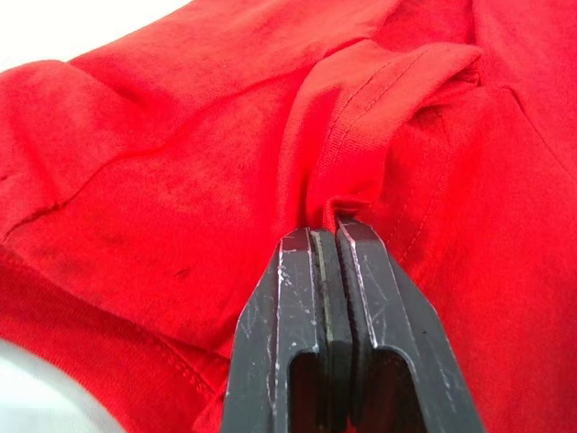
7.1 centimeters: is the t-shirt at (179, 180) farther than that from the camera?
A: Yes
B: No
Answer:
A: Yes
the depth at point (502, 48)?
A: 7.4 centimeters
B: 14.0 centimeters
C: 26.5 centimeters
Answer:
B: 14.0 centimeters
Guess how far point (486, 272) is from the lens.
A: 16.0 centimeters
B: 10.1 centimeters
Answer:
B: 10.1 centimeters
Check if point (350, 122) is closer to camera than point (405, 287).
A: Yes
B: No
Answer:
B: No
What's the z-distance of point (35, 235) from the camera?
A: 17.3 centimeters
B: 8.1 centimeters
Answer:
B: 8.1 centimeters
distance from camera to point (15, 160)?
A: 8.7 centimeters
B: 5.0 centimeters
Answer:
A: 8.7 centimeters
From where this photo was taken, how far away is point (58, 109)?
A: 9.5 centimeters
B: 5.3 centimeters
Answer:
A: 9.5 centimeters
